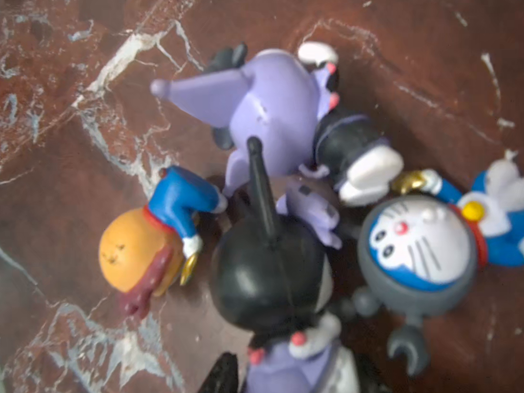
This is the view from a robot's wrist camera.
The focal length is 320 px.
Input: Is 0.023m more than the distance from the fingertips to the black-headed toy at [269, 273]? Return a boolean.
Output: false
